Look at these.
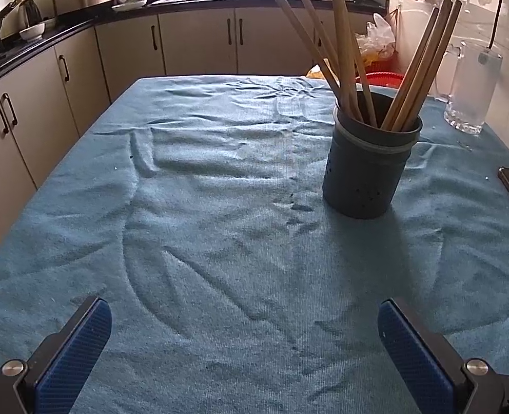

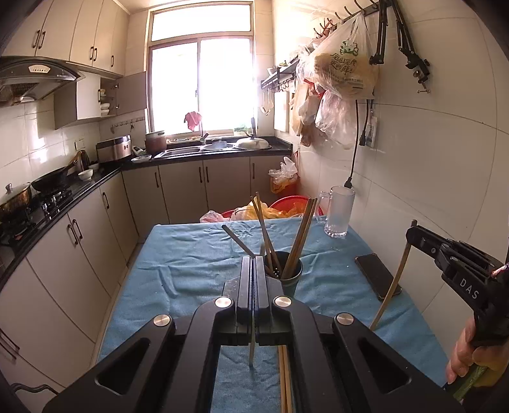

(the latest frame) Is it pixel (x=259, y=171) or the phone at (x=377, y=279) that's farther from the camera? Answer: Pixel (x=259, y=171)
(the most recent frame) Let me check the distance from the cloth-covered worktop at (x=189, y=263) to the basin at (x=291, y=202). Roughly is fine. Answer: 76 cm
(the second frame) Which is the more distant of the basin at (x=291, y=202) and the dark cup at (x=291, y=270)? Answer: The basin
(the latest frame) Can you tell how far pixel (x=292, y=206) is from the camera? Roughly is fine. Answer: 113 cm
